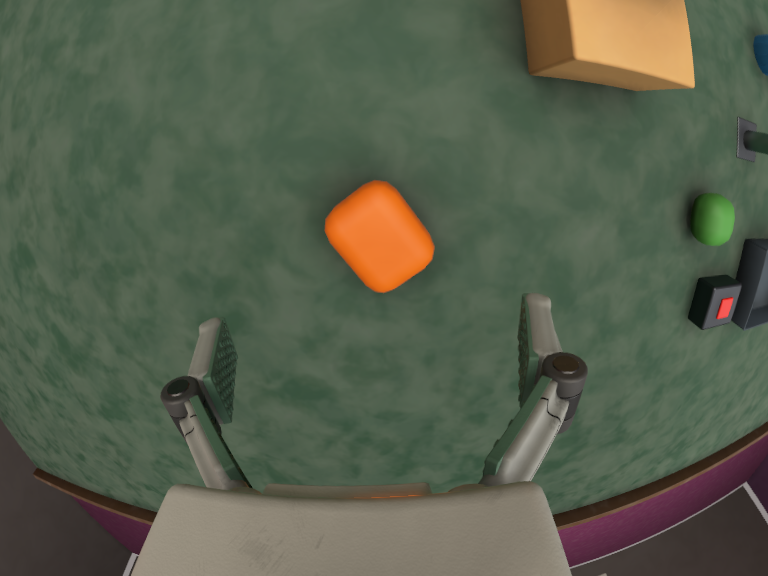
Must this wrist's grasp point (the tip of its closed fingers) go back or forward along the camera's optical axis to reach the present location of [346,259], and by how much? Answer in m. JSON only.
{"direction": "forward", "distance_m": 0.103}

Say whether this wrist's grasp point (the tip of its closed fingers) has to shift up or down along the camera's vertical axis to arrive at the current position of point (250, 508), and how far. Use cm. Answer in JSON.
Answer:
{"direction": "down", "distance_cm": 2.2}

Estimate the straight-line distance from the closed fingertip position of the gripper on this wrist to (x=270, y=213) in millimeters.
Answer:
177

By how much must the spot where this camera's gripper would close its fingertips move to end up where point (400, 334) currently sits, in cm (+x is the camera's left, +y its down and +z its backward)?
(-2.2, 2.6, -17.6)

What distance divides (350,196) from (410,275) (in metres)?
0.07

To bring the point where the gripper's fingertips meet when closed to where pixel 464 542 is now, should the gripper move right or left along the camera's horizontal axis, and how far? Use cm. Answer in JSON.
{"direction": "right", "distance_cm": 1.9}

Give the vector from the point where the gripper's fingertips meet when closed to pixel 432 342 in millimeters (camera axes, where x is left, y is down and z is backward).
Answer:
(-54, 35, -180)

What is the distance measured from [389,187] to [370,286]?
77mm

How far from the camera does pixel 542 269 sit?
11.97 inches

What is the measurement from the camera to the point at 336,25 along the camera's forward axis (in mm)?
217

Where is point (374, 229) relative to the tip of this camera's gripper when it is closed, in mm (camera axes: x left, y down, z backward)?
(1, -60, -87)

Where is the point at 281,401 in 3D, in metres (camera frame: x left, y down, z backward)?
(0.118, 0.131, -0.372)

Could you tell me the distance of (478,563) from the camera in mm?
40

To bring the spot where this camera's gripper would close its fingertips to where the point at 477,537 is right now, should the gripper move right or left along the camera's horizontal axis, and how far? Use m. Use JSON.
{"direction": "right", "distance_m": 0.021}

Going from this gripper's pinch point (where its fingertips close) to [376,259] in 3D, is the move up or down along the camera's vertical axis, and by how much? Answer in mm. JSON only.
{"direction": "up", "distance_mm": 40}

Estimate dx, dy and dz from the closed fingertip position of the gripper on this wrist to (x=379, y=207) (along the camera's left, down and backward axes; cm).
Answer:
(-0.3, -7.5, -8.1)

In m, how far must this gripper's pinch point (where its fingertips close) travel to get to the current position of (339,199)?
0.16

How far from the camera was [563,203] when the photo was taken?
10.92 inches

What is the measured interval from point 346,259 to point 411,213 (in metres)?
0.06

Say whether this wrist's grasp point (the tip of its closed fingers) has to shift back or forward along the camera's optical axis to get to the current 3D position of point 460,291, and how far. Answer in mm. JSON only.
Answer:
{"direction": "forward", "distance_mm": 157}
